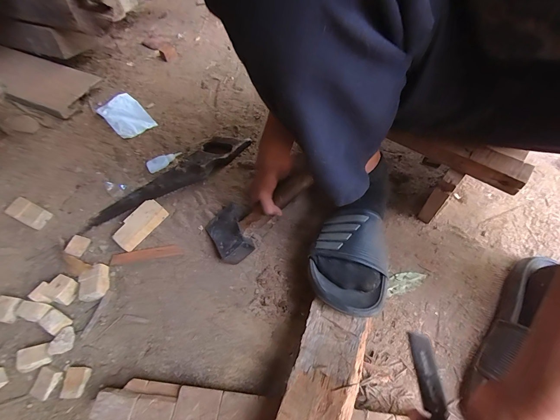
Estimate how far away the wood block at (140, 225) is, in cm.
56.4
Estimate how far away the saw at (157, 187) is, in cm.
61.6
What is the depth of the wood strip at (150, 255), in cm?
53.8
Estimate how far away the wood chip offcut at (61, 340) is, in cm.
45.2
